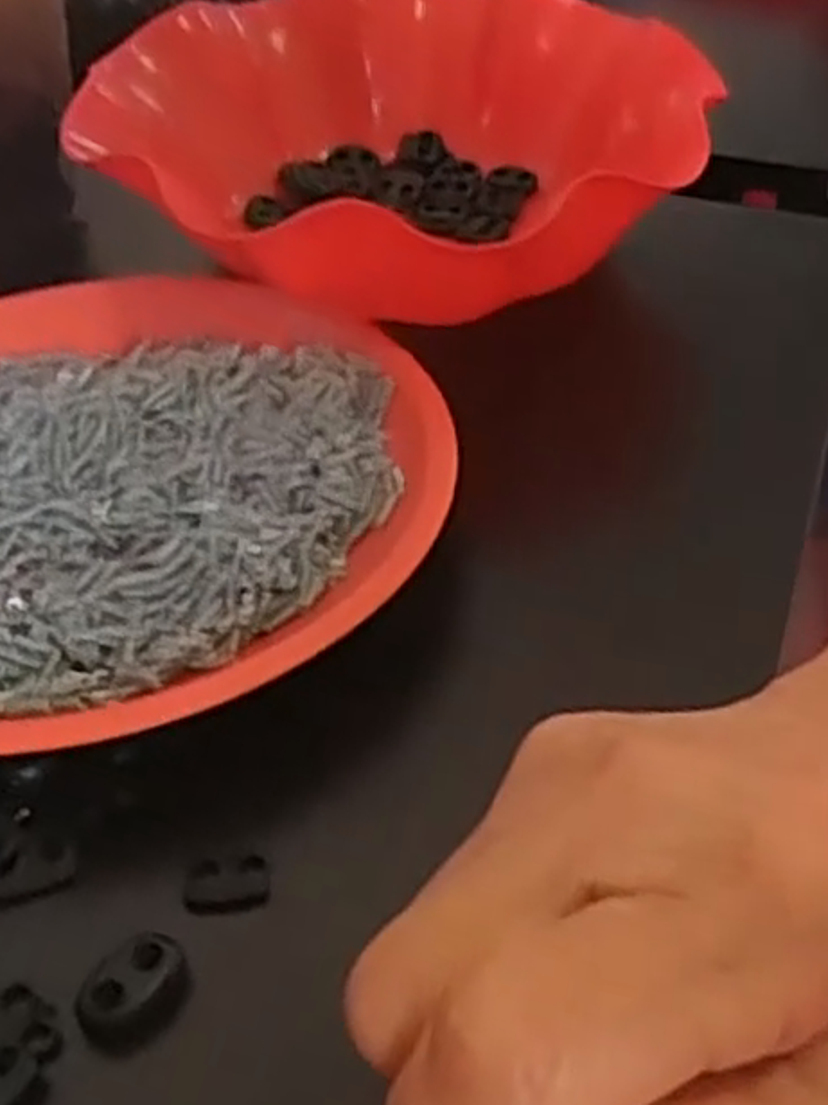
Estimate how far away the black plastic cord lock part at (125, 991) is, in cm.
24.7
